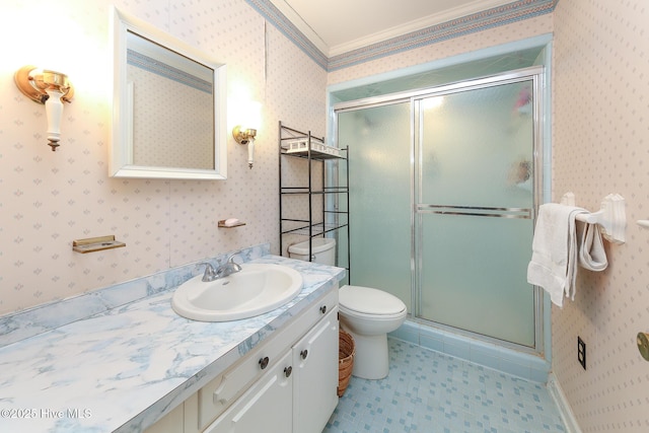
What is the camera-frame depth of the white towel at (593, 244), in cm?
104.9
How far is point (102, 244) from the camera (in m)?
0.894
